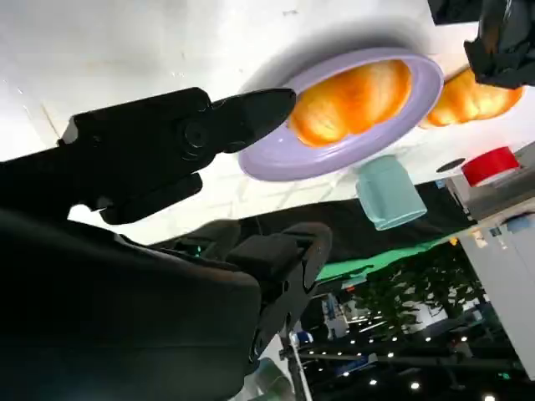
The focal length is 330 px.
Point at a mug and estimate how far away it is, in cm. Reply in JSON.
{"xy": [390, 200], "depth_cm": 46.1}
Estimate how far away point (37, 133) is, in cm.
22.9
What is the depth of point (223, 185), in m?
0.392
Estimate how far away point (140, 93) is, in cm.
22.3
